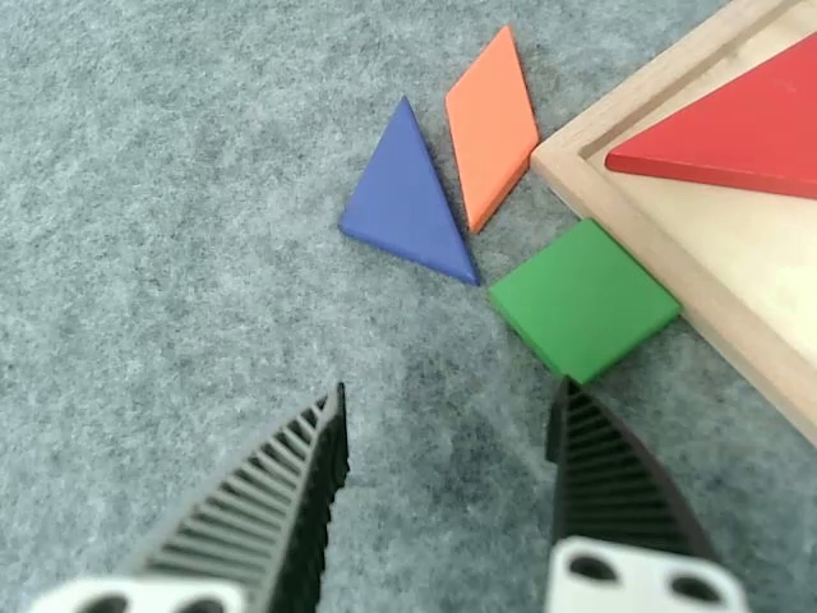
The 3D distance between the green square at column 586, row 300 and the purple triangle at column 409, row 199 comes to 0.060 m.
The green square measures 0.037 m across.
